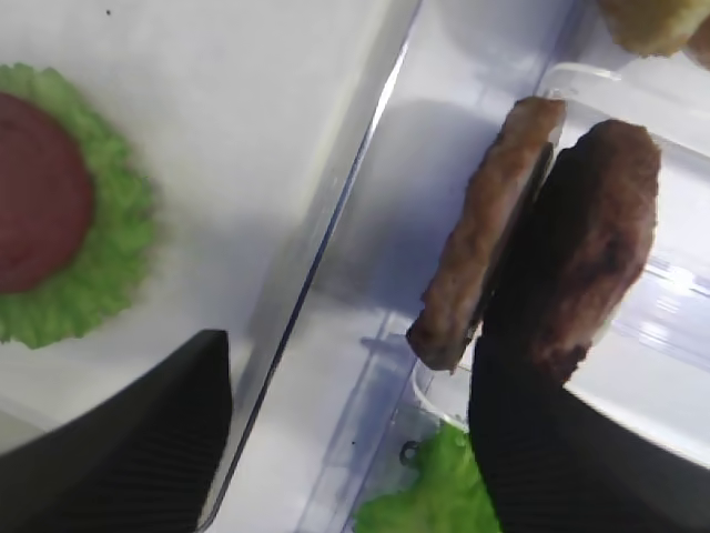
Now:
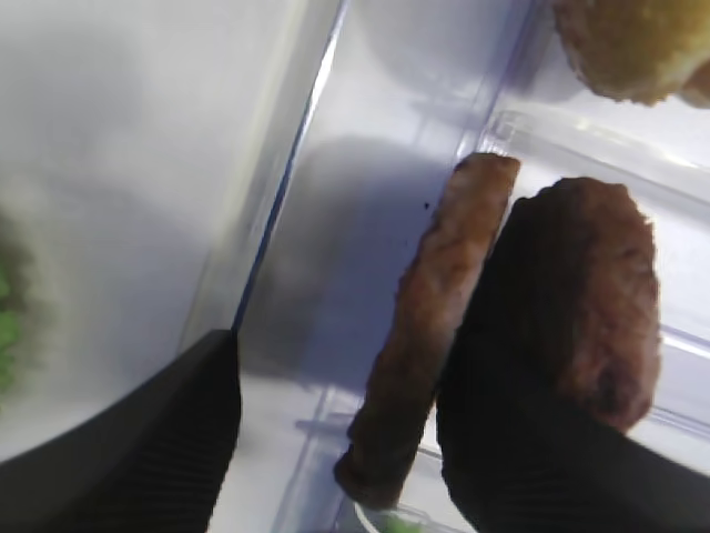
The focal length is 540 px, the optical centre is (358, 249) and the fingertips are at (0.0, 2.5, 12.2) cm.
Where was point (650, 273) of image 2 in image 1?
[653, 178]
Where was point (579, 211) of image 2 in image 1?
[605, 136]
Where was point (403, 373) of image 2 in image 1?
[468, 241]
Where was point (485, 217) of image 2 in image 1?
[537, 133]
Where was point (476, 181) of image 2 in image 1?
[531, 110]
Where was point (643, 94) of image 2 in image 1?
[662, 48]
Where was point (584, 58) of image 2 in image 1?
[617, 21]
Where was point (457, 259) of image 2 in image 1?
[515, 159]
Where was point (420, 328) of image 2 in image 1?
[484, 206]
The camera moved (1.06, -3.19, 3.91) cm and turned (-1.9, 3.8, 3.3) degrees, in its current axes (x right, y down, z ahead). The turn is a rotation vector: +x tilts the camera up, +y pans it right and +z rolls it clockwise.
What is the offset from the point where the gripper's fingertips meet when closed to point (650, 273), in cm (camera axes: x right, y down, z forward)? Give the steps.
Match in image 1: (653, 178)
Lens distortion: small
Corrected for the turn = (653, 178) rotated by (1.9, -3.8, -3.3) degrees = (605, 147)
Shift in y = 147 - 273 = -126 px
Pixels from centre = 147 - 249 = -102 px
Depth = (focal length * move down - pixels from centre * move ahead) / shift = (540 * (-3.19) - (-102) * 3.91) / (-126) = (-1722.6 - (-398.82)) / (-126) = -1323.78 / (-126) = 10.5 cm
Right of the camera = (x - centre x) * depth / focal length = (650 - 358) * 10.5 / 540 = 5.7 cm
Down from the camera = (y - centre y) * depth / focal length = (273 - 249) * 10.5 / 540 = 0.5 cm
Offset = (right, down, depth) - fingertips = (5.7, 0.5, 10.5) - (0.0, 2.5, 12.2) = (5.7, -2.0, -1.7) cm
Between the fingers? no
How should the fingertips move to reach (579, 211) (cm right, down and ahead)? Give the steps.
Match in image 1: (605, 136)
Lens distortion: small
Corrected for the turn = (605, 136) rotated by (1.9, -3.8, -3.3) degrees = (557, 108)
Shift in y = 108 - 211 = -103 px
Pixels from centre = 108 - 249 = -141 px
Depth = (focal length * move down - pixels from centre * move ahead) / shift = (540 * (-3.19) - (-141) * 3.91) / (-103) = (-1722.6 - (-551.31)) / (-103) = -1171.29 / (-103) = 11.4 cm
Right of the camera = (x - centre x) * depth / focal length = (579 - 358) * 11.4 / 540 = 4.7 cm
Down from the camera = (y - centre y) * depth / focal length = (211 - 249) * 11.4 / 540 = -0.8 cm
Offset = (right, down, depth) - fingertips = (4.7, -0.8, 11.4) - (0.0, 2.5, 12.2) = (4.7, -3.3, -0.8) cm
Between the fingers? no
